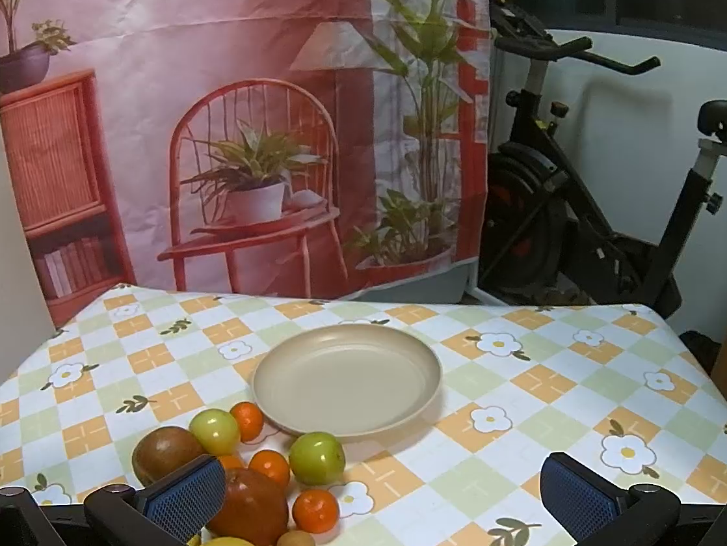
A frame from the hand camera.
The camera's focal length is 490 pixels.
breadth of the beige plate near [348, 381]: 19 centimeters.
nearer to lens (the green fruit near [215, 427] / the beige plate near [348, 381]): The green fruit.
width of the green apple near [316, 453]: 5 centimeters.
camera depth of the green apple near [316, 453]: 38 centimeters.
